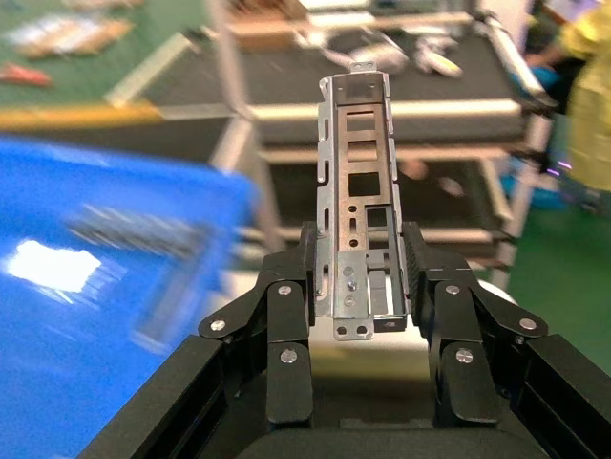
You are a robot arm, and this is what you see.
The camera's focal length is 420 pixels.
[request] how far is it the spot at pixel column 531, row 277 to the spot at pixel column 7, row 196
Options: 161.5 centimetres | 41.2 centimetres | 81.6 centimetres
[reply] 161.5 centimetres
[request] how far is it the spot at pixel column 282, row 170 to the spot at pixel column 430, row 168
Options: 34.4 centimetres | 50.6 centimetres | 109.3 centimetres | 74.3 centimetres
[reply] 50.6 centimetres
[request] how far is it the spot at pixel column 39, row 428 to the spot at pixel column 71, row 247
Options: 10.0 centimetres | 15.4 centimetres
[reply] 15.4 centimetres
